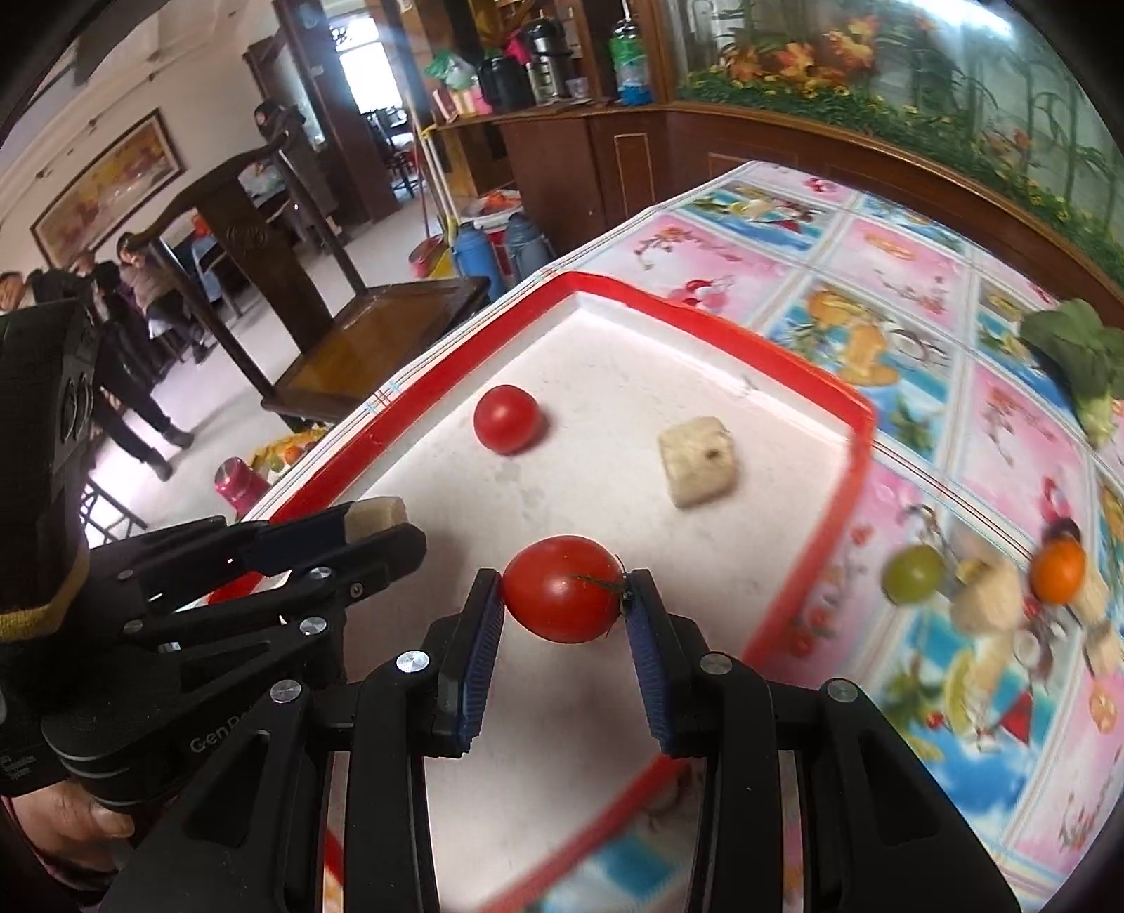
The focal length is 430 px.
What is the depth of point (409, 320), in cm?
80.5
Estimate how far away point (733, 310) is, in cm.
25.1
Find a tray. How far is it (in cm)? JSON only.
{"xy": [560, 765], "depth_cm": 12.8}
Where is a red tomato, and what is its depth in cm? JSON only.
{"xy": [563, 588], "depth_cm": 10.6}
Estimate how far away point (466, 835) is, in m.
0.12
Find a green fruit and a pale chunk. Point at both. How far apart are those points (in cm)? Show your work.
Green fruit: at (911, 575), depth: about 12.2 cm
Pale chunk: at (696, 451), depth: about 15.4 cm
Difference across the image: about 9.8 cm
Depth difference = 15.4 - 12.2 = 3.2 cm
Total distance = sqrt(difference across the image^2 + depth difference^2) = sqrt(9.8^2 + 3.2^2) = 10.3 cm
